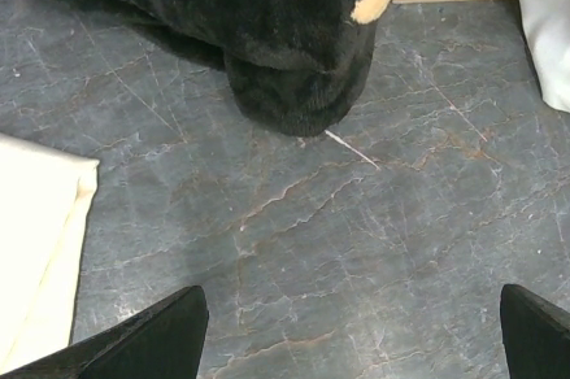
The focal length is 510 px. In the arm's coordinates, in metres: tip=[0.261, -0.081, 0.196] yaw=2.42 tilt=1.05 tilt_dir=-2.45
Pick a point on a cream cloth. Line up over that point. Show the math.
Cream cloth: at (14, 197)
Spot straight below the gripper: (275, 300)
Gap right in the picture ≈ -0.149 m
Gap up in the picture ≈ 0.057 m
Picture right, in the arm's axes = (cos(yaw), sin(yaw)) = (cos(2.42), sin(2.42)) = (-0.751, 0.661)
Picture up, in the arm's axes = (-sin(yaw), cos(yaw)) = (-0.661, -0.751)
Move = gap right × picture right + gap up × picture up = -0.149 × (-0.751, 0.661) + 0.057 × (-0.661, -0.751) = (0.074, -0.141) m
Target = tip + move = (0.261, -0.081) + (0.074, -0.141) = (0.335, -0.222) m
Length of the move = √(0.074² + (-0.141)²) = 0.159 m
Already lined up (within 0.02 m)? 0.159 ≥ 0.02, so no
